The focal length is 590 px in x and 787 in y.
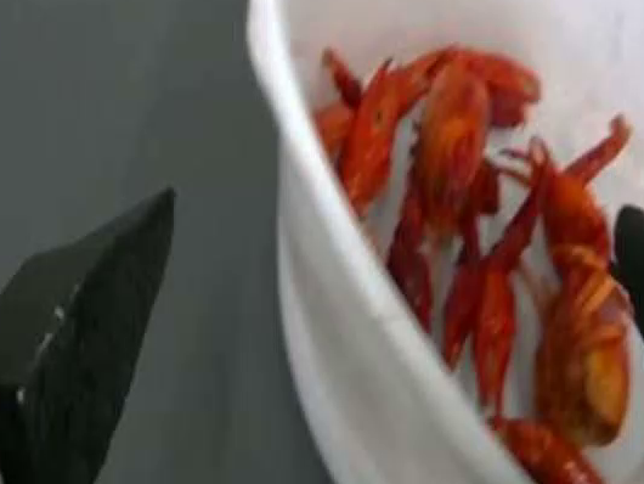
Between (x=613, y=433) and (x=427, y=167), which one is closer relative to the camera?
(x=613, y=433)

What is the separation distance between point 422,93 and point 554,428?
0.337 feet

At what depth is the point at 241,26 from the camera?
25.3cm

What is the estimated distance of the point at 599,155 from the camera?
221 millimetres

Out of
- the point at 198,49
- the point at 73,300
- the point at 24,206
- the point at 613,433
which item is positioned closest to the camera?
the point at 73,300

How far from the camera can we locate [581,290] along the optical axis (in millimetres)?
179

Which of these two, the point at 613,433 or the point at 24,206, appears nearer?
the point at 613,433

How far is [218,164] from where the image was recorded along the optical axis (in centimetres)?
21.9

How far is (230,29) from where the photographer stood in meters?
0.25

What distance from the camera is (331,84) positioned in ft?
0.67

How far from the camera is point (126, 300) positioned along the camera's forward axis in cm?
10.7

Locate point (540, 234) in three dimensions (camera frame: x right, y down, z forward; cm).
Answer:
(8.1, -0.2, 21.4)

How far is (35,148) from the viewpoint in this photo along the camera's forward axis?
20.2 centimetres

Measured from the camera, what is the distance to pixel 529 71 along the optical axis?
251mm

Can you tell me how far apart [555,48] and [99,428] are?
22.2 cm

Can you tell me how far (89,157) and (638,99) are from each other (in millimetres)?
215

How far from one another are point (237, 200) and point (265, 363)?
48 millimetres

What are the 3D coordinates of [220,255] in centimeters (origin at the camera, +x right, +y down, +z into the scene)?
(-3.4, 0.3, 20.3)

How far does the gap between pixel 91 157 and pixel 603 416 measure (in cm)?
17.5

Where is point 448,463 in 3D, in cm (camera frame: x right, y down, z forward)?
(2.3, 3.0, 10.5)

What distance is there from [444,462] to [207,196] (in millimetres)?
129

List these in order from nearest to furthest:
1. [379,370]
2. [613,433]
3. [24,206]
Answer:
[379,370]
[613,433]
[24,206]

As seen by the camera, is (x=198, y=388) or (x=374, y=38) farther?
(x=374, y=38)
